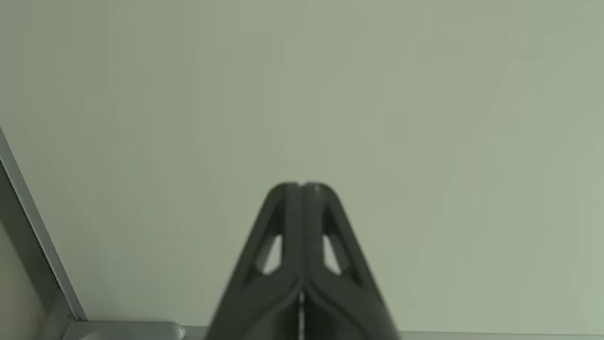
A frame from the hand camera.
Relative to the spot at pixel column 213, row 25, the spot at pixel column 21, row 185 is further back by 6 inches.
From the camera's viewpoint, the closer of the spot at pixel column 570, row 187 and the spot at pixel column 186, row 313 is the spot at pixel column 570, row 187.
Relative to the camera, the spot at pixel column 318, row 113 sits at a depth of 25 inches.
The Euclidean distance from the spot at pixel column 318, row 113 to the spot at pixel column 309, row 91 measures 1 inch.
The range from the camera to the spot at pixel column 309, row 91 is 25 inches.
